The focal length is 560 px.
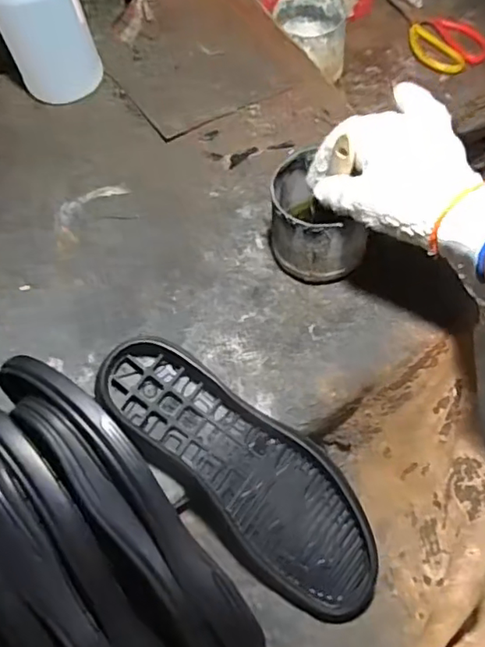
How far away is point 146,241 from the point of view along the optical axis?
57.5 cm

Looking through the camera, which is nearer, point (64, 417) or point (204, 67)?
point (64, 417)

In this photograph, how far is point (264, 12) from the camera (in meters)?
0.672

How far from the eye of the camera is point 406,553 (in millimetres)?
497

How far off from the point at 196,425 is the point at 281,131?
362 mm

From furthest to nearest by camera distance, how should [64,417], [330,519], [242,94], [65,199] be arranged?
1. [242,94]
2. [65,199]
3. [330,519]
4. [64,417]

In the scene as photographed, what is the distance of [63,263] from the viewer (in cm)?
57.1

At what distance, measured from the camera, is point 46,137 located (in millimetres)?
664

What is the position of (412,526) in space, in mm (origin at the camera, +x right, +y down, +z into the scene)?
(161, 192, 515)

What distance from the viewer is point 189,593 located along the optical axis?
378 millimetres

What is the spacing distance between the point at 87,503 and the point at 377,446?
0.282m

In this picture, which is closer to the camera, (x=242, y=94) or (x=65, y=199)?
(x=65, y=199)

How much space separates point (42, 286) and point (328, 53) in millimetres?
433

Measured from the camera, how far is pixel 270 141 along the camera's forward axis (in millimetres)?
635

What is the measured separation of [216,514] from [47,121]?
1.622 feet

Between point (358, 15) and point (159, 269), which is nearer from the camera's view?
point (159, 269)

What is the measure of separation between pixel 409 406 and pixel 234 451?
175 millimetres

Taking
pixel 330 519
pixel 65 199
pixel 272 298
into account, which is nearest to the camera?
pixel 330 519

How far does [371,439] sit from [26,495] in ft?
1.021

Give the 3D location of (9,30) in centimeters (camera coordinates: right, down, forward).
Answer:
(-24.1, -30.5, 61.3)

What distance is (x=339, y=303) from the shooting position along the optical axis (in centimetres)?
52.4

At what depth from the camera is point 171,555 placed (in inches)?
14.86

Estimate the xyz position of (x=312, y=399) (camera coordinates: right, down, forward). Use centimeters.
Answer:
(6.0, 6.6, 47.4)
